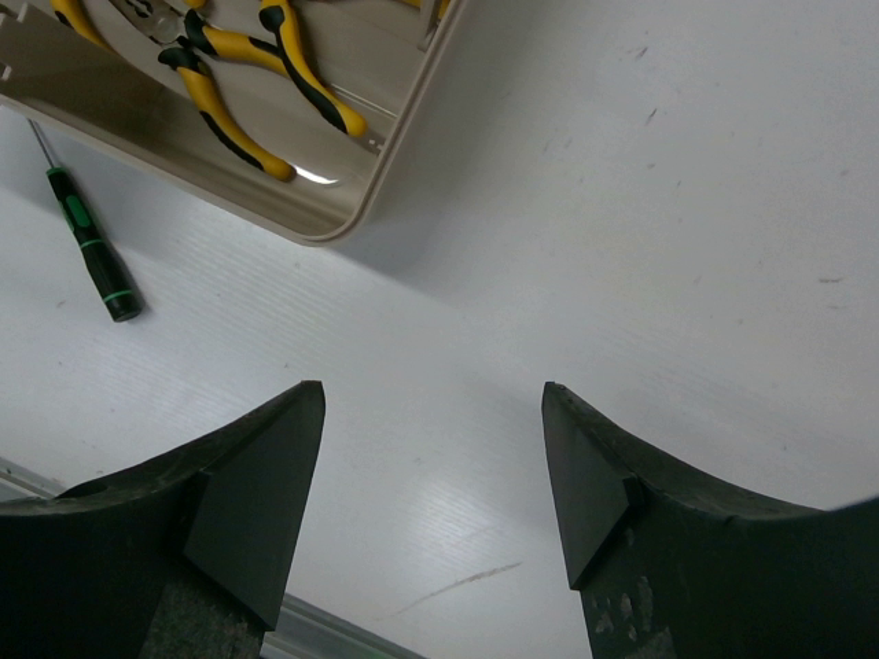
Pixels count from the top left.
In the photo, the beige toolbox @ (374,48) is found to the left of the gripper.
The pliers @ (181,33) sit 11.0 inches from the gripper's fingertips.
Relative to the end effector, the screwdriver @ (107,273) falls on the left.
The forward offset of the screwdriver @ (107,273) from the gripper's fingertips along the approach axis is 5.7 inches.
Looking down the gripper's axis, the fingertips are behind the beige toolbox @ (374,48) by 9.5 inches.
